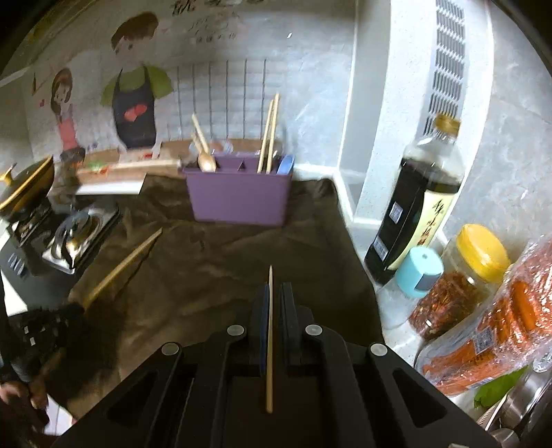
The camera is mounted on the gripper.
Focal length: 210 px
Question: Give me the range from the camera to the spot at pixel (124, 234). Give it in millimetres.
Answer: The distance from the camera to the spot at pixel (124, 234) is 344 millimeters.

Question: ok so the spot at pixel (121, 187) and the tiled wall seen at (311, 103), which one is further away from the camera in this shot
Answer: Comparing the tiled wall seen at (311, 103) and the spot at pixel (121, 187), the more distant object is the spot at pixel (121, 187).

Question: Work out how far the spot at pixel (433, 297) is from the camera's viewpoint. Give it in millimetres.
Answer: Relative to the camera, the spot at pixel (433, 297) sits at a depth of 229 millimeters.

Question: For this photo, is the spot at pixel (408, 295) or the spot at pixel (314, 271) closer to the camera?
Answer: Comparing the spot at pixel (408, 295) with the spot at pixel (314, 271), the nearer to the camera is the spot at pixel (408, 295).

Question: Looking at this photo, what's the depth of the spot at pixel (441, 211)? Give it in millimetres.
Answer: From where the picture was taken, the spot at pixel (441, 211) is about 212 millimeters away.

